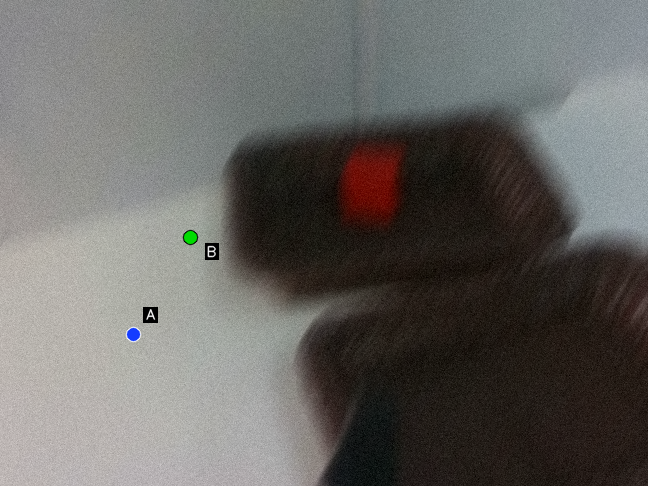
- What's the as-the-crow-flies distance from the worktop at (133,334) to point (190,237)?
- About 4.9in, straight-line.
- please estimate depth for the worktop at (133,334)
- 21.6in.
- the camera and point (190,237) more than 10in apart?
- Yes
